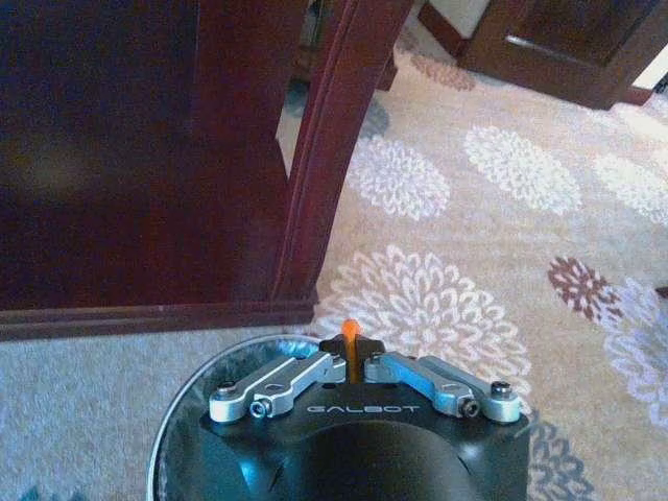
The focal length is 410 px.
[request] What's the z-distance of the point at (x=585, y=170) from the camera? Round it. Say it as you would aloud.
[reply] one hundred forty-seven centimetres
[request] What's the camera depth reading for the point at (x=556, y=142)? Round it. Say it as you would aloud.
[reply] one hundred fifty-six centimetres
[request] camera distance: the point at (x=383, y=310) less than the point at (x=343, y=103)?
[reply] no
[request] The point at (x=353, y=96) is how far from the camera? Round it. Say it as you would aloud.
[reply] forty-six centimetres
[request] Let me know the depth of the point at (x=166, y=341). Round it. Say it as you would aloud.
[reply] sixty-four centimetres
[request] What's the depth to the point at (x=354, y=283)? Round it. Say it as you would aloud.
[reply] eighty-two centimetres
[request] Estimate, in the real 3D scene, the distance from the point at (x=585, y=170) to the point at (x=383, y=310). Round it. Say it as you would aloud.
[reply] one hundred fourteen centimetres
